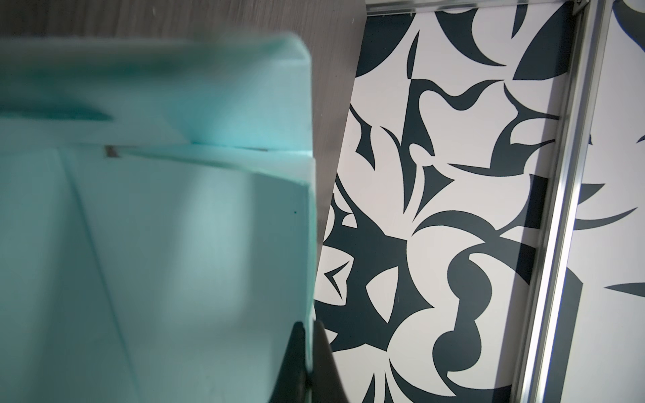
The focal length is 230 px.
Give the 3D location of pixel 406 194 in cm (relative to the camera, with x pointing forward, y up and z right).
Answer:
(49.5, 1.8, 21.7)

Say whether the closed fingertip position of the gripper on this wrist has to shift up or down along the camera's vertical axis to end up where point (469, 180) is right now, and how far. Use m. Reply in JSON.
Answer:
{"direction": "up", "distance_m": 0.094}

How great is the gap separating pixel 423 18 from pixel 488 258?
502mm

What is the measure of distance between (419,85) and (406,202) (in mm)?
245

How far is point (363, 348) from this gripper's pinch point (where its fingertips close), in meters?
0.497

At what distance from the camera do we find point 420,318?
0.473 meters

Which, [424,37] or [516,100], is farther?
[424,37]

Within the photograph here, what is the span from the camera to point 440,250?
0.468 m

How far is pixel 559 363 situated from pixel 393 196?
15.08 inches

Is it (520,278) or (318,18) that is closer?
(318,18)

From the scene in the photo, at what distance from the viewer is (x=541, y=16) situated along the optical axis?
0.433 meters

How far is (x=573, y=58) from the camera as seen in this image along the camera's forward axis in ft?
1.318

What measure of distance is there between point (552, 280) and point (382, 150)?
36.5 centimetres

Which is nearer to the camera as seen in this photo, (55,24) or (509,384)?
(55,24)

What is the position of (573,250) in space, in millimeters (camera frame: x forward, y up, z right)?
(393, -76, 465)

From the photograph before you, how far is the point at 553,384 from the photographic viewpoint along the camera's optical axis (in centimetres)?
39.1

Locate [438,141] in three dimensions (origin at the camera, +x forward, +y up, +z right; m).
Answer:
(0.480, 0.124, 0.280)

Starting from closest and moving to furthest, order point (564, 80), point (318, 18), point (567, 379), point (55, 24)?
point (55, 24)
point (318, 18)
point (567, 379)
point (564, 80)

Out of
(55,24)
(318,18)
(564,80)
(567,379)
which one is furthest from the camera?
(564,80)

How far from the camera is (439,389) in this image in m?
0.455

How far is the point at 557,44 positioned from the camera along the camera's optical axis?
0.422 m

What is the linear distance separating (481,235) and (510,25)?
39.9 centimetres

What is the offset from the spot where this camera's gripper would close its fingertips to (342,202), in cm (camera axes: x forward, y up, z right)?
(44.1, 5.4, 8.4)

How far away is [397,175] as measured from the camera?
1.650 feet

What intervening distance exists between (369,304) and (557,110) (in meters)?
0.502

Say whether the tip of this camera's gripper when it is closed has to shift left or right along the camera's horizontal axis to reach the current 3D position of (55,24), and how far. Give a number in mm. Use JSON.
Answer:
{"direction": "left", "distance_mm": 89}

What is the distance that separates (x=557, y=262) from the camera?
0.379 meters
